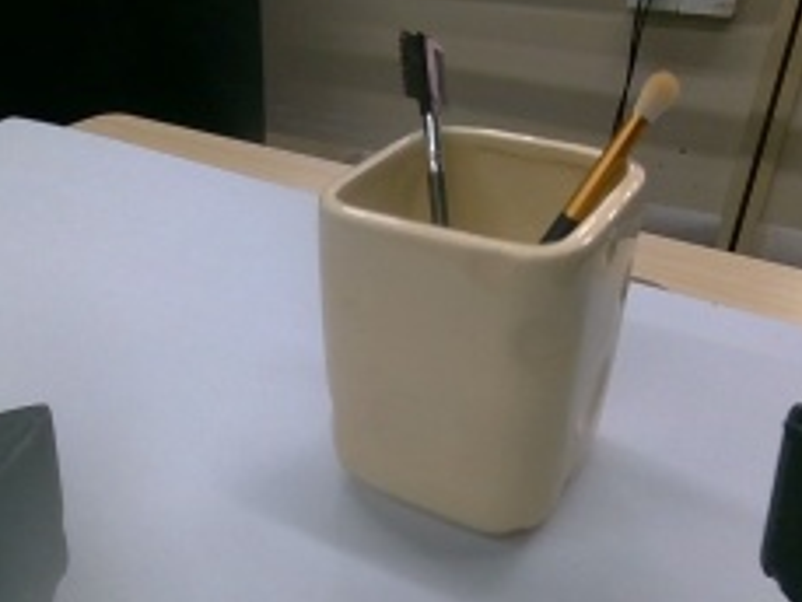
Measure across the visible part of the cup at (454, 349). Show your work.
True size ≈ 13.2 cm
Opposite edges: (425, 510), (494, 131)
Apparent size = √((494 - 425)² + (510 - 131)²) = 385 px
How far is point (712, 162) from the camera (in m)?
1.384
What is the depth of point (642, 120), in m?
0.230
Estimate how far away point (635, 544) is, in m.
0.257
